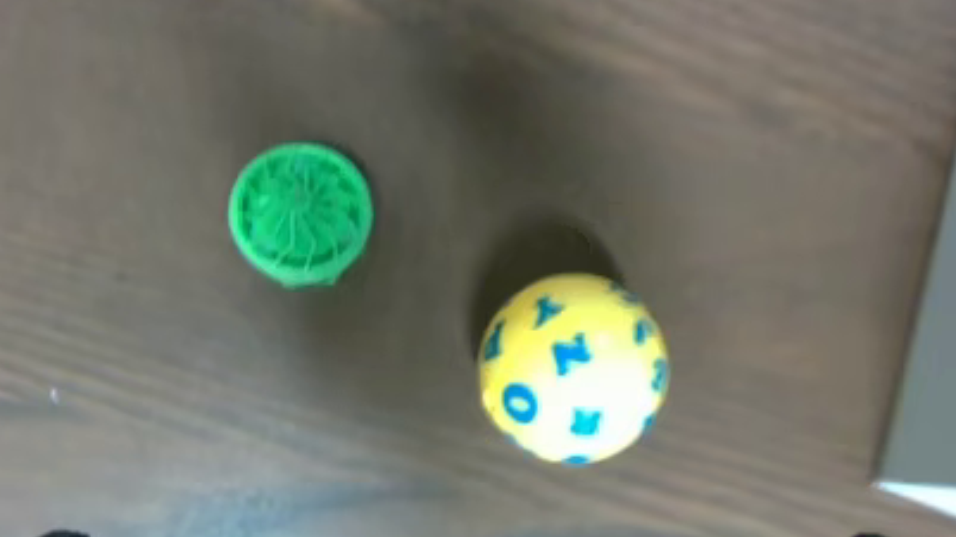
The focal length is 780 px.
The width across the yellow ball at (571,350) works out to 62mm.
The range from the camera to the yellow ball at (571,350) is 247mm.
